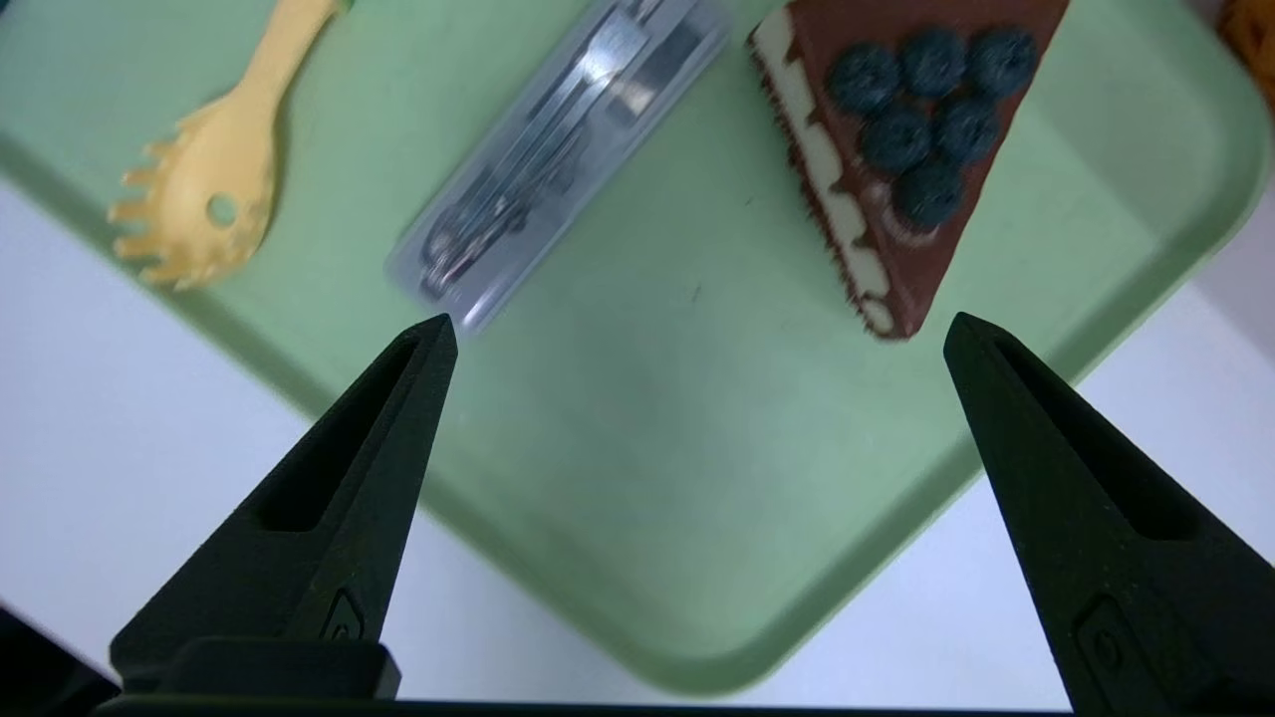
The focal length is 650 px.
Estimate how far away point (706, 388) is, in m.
0.217
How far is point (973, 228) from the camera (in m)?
0.206
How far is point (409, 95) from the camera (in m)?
0.198
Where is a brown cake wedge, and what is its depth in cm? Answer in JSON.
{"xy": [900, 76], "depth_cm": 15.3}
